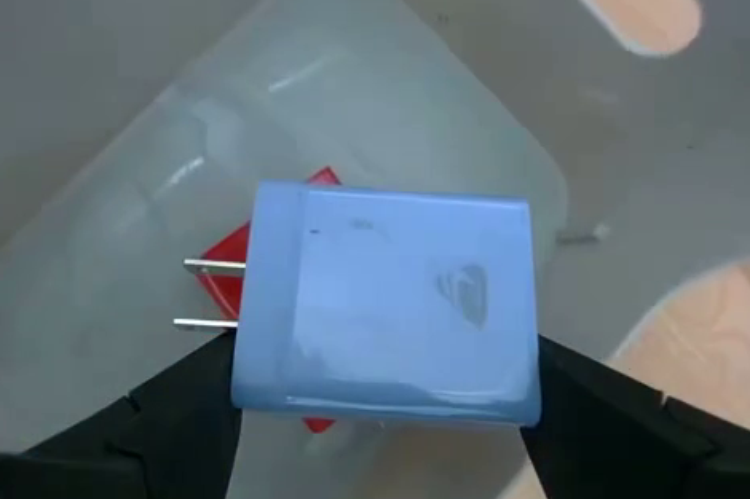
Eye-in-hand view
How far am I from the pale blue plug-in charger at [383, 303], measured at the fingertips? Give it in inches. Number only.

0.8

